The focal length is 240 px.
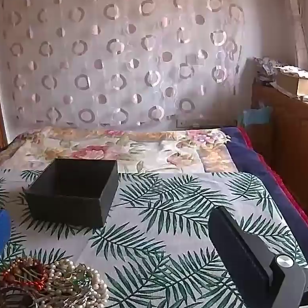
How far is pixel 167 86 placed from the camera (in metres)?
2.127

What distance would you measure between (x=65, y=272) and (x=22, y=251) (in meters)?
0.084

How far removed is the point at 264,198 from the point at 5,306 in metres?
0.434

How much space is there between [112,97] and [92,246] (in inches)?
76.87

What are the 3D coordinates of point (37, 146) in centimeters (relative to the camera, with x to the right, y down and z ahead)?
(-66.3, -3.8, 128.5)

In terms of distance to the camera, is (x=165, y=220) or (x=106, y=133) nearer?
(x=165, y=220)

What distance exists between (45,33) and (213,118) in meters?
1.742

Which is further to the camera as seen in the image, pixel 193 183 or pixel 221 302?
pixel 193 183

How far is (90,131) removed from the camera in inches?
61.69

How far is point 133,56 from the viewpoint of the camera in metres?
2.008

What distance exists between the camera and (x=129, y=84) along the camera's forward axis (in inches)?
82.81

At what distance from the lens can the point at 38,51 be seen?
1925 mm

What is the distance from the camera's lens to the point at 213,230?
0.355ft

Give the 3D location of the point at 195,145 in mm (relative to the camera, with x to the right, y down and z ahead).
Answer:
(238, -46, 1375)

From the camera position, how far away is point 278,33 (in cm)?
193.5

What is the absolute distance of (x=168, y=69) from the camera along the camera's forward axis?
206.8 centimetres

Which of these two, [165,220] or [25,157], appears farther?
[25,157]

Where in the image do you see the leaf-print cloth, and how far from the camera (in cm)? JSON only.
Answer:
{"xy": [190, 270], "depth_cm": 28.7}
